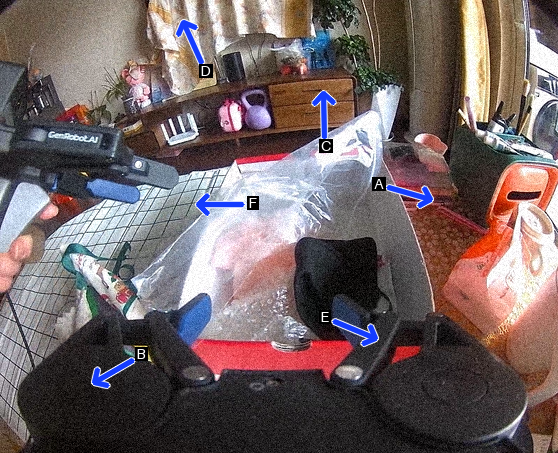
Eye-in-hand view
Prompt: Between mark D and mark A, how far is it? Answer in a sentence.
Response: The distance from mark A to mark D is 174 centimetres.

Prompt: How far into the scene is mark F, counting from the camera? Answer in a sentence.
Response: The camera is separated from mark F by 49 centimetres.

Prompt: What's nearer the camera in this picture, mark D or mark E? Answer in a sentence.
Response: From the camera's viewpoint, the closer of mark D and mark E is mark E.

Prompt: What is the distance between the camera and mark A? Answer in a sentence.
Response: The camera sees mark A at a depth of 39 centimetres.

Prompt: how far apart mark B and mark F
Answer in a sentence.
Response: The distance from mark B to mark F is 47 centimetres.

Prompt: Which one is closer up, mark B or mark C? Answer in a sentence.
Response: In the comparison between mark B and mark C, the closer to the camera is mark B.

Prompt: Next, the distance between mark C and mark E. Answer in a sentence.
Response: The distance separating mark C and mark E is roughly 152 centimetres.

